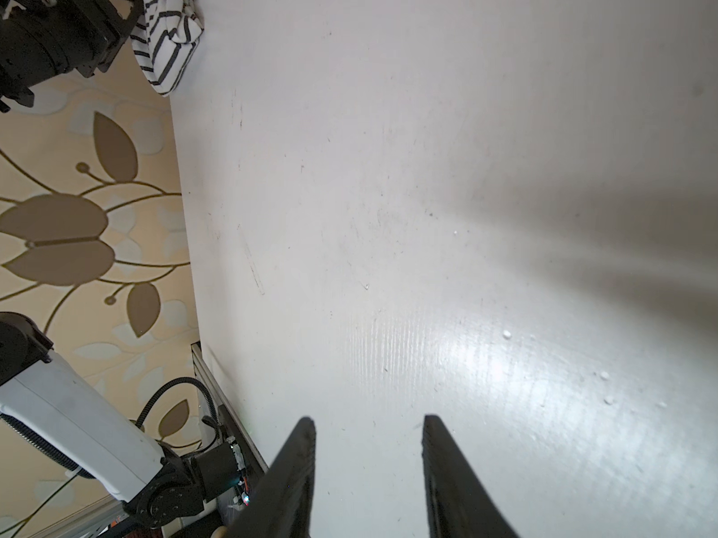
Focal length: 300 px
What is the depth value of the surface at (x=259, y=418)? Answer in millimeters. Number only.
434
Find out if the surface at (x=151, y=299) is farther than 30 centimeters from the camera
Yes
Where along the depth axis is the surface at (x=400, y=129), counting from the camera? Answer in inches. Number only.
6
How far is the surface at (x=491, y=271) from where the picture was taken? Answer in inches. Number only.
5
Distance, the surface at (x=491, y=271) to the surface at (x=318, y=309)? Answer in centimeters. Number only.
16
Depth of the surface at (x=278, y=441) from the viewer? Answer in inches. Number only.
15
